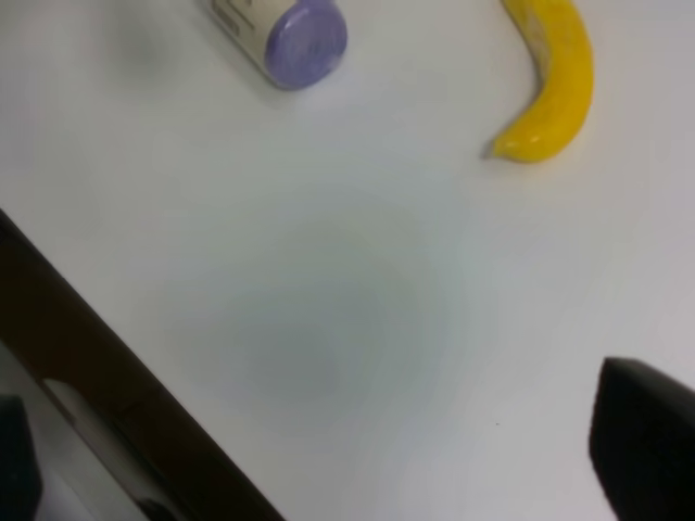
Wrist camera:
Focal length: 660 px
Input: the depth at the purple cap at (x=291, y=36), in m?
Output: Its depth is about 0.423 m.
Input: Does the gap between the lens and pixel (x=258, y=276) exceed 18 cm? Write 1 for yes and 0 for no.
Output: 1
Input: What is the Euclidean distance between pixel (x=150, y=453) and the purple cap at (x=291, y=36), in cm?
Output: ~26.3 cm
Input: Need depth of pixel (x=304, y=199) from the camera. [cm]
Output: The depth is 42.3 cm.
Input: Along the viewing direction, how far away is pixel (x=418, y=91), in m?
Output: About 0.453 m from the camera.
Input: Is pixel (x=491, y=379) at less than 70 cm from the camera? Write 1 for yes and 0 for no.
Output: 1
